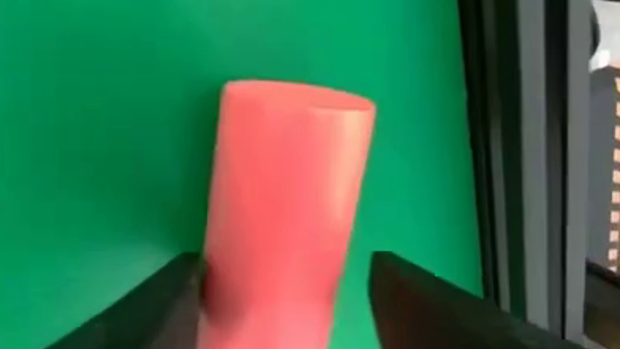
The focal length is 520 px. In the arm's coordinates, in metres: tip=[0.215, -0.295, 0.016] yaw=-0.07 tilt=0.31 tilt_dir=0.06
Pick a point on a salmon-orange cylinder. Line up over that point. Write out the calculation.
Salmon-orange cylinder: pixel (280, 232)
Going straight down, the gripper lands at: (286, 272)
Gap right in the picture ≈ -0.007 m
Gap up in the picture ≈ 0.016 m
Picture right, in the arm's axes = (cos(yaw), sin(yaw)) = (cos(-0.07), sin(-0.07)) = (0.998, -0.070)
Picture up, in the arm's axes = (-sin(yaw), cos(yaw)) = (0.070, 0.998)
Move = gap right × picture right + gap up × picture up = -0.007 × (0.998, -0.070) + 0.016 × (0.070, 0.998) = (-0.006, 0.016) m
Goal = tip + move = (0.215, -0.295) + (-0.006, 0.016) = (0.209, -0.279) m
Length of the move = √((-0.006)² + 0.016²) = 0.017 m
Lined up already (within 0.02 m)? 0.017 < 0.02, so yes
